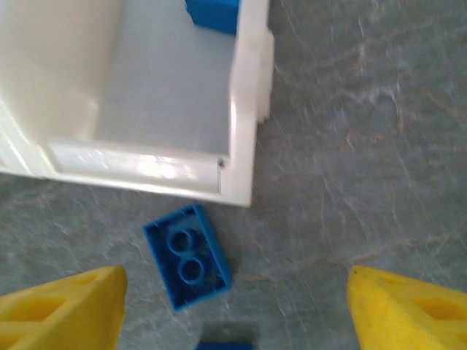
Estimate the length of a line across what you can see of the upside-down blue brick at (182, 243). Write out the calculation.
Actual size ≈ 4.7 cm
Endpoints: (170, 213), (206, 298)
Apparent size = √((206 − 170)² + (298 − 213)²) = 92 px
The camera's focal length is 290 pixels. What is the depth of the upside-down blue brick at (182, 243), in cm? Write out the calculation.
Depth = focal length × actual size ÷ apparent size = 290 × 4.7 ÷ 92 = 14.8 cm
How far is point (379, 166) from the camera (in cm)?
16.6
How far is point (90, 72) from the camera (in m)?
0.17
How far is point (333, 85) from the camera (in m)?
0.18
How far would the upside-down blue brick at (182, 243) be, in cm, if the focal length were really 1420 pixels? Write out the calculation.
Depth = focal length × actual size ÷ apparent size = 1420 × 4.7 ÷ 92 = 72.5 cm
